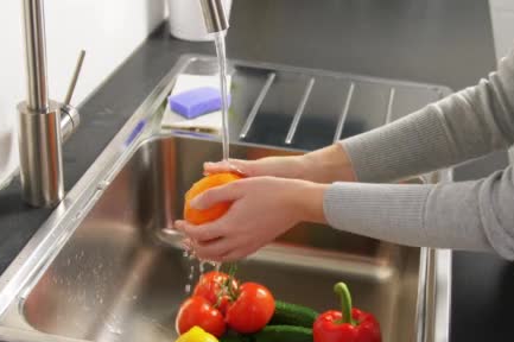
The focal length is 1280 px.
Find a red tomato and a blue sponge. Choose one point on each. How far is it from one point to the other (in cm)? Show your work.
Red tomato: at (200, 316), depth ≈ 161.0 cm
Blue sponge: at (196, 102), depth ≈ 190.0 cm
Gap across the image ≈ 29.1 cm
Depth gap = 190.0 - 161.0 = 29.0 cm
Total distance = √(gap across the image² + depth gap²) = √(29.1² + 29.0²) = 41.1 cm
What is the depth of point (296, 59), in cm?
218.9
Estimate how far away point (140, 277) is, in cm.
179.8
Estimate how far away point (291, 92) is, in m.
2.055
